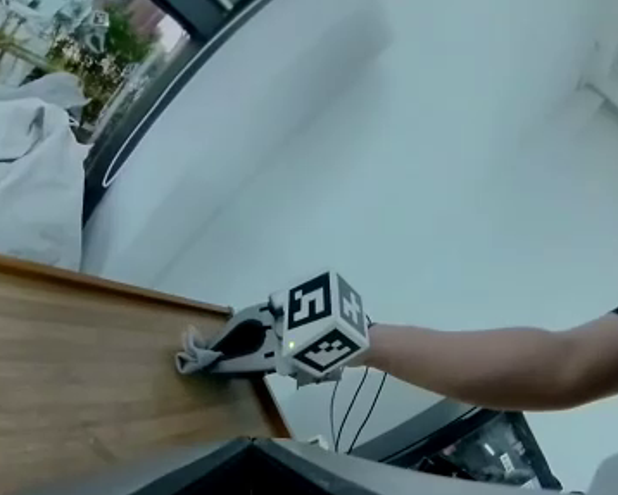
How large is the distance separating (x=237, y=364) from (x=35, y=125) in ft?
1.73

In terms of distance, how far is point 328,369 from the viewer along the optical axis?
10.35 inches

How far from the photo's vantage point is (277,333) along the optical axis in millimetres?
281

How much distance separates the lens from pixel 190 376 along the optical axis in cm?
25.9

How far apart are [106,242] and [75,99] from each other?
19.10 inches

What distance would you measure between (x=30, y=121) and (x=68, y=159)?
0.12 metres

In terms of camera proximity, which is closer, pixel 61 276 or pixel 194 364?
pixel 61 276

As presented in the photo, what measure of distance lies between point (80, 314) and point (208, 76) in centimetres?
48.1

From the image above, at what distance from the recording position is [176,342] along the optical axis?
0.916 ft

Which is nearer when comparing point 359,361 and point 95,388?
point 95,388

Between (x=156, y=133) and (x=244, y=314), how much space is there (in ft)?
1.40

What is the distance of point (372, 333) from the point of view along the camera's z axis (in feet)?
0.97

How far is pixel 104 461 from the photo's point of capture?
0.374 feet

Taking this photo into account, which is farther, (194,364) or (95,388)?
(194,364)

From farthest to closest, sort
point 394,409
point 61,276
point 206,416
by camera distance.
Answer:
point 394,409
point 206,416
point 61,276

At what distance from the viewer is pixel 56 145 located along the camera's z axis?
281 mm

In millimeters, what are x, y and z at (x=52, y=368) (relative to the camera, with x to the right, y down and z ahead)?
(-205, 88, 130)

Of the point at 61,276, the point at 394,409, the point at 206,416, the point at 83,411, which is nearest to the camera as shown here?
the point at 83,411

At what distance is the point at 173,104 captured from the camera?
1.574 ft

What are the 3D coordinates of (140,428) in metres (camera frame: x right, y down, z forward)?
(-0.146, 0.158, 0.162)

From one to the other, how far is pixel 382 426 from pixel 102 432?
1.16 metres

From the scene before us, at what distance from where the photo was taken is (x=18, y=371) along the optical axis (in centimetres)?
10.3

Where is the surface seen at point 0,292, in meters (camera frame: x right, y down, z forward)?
(-0.257, 0.020, 0.125)
